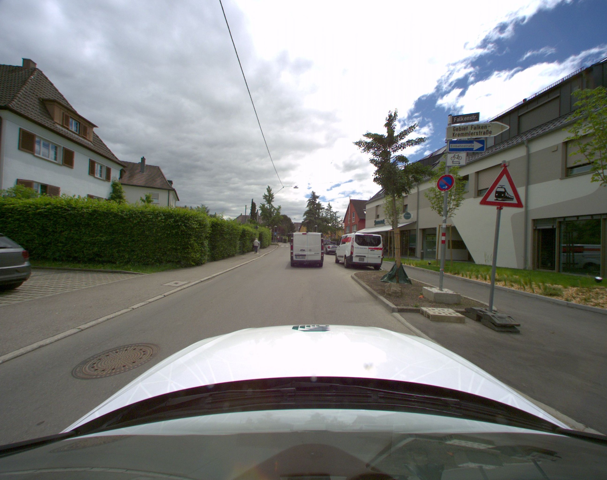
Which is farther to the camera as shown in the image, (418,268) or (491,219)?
(491,219)

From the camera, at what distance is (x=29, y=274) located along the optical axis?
17.6 ft

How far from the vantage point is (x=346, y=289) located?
6.82m

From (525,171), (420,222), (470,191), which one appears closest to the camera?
(525,171)

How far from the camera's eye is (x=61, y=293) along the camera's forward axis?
5374mm

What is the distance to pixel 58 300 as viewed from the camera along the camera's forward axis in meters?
4.95

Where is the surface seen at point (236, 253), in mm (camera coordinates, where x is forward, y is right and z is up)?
(21479, -6764, -1400)

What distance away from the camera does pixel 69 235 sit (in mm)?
9103

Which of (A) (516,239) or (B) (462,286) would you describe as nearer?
(B) (462,286)

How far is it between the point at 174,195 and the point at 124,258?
95.3 ft

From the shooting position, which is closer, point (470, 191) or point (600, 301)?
point (600, 301)

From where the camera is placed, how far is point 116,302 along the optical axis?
5.18m

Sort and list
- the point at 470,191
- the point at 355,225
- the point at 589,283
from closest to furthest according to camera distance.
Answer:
the point at 589,283, the point at 470,191, the point at 355,225

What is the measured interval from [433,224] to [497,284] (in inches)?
496

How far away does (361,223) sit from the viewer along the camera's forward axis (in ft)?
141

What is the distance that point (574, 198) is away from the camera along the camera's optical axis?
10.3 meters

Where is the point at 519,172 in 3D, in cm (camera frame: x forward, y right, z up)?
(1266, 1179, 365)

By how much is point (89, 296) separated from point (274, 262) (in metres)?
10.1

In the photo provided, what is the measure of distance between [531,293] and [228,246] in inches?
617

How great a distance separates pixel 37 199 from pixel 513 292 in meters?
16.9

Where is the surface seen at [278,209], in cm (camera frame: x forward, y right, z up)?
(5653, -725, 713)

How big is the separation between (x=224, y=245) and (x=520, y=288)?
47.7ft

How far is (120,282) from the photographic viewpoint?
6.97 m
